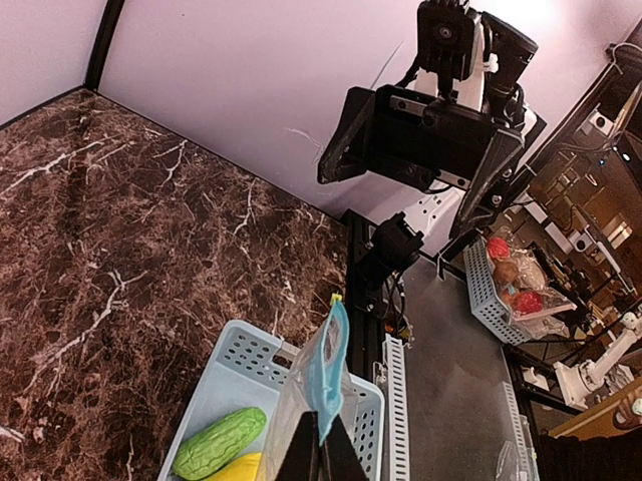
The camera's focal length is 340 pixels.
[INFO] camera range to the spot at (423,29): 17.0 cm
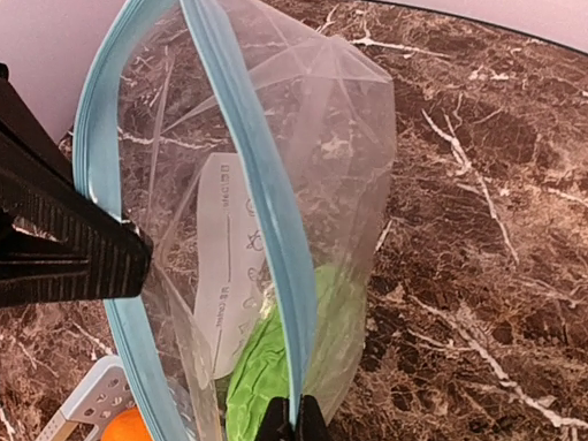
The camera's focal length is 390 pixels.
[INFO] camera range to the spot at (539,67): 34.3 cm
